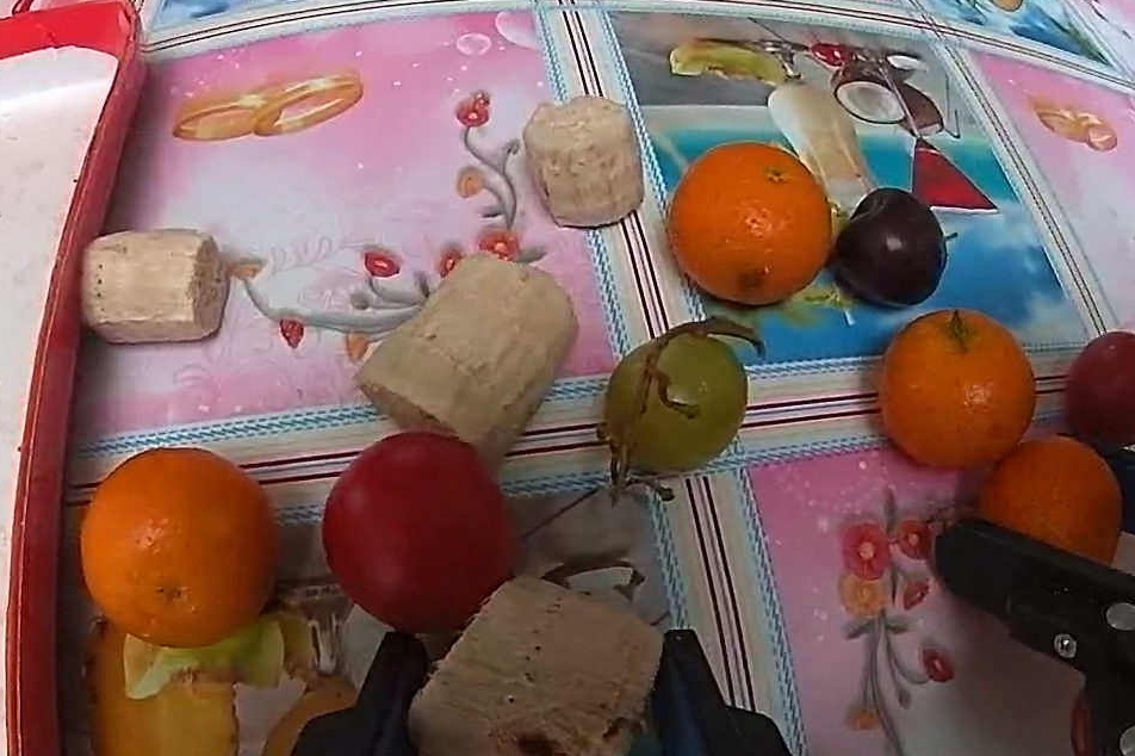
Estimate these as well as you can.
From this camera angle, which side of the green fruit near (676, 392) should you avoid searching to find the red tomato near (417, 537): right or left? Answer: right
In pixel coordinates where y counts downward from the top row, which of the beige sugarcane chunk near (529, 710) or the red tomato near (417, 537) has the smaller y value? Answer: the red tomato
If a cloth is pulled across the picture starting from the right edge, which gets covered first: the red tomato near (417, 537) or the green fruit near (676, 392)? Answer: the green fruit
